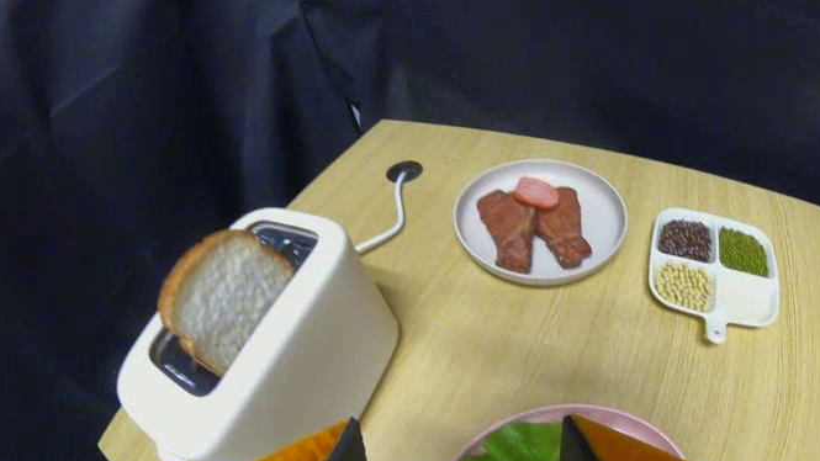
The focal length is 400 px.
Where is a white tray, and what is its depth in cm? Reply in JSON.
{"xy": [744, 305], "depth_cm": 35.0}
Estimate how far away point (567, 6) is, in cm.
49.3
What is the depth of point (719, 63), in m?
0.43
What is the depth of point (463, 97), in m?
0.79
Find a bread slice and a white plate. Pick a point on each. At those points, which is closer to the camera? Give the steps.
Bread slice: at (229, 277), depth: about 22.2 cm
White plate: at (602, 203), depth: about 48.1 cm
Comparison: 22.2 < 48.1
Closer: bread slice
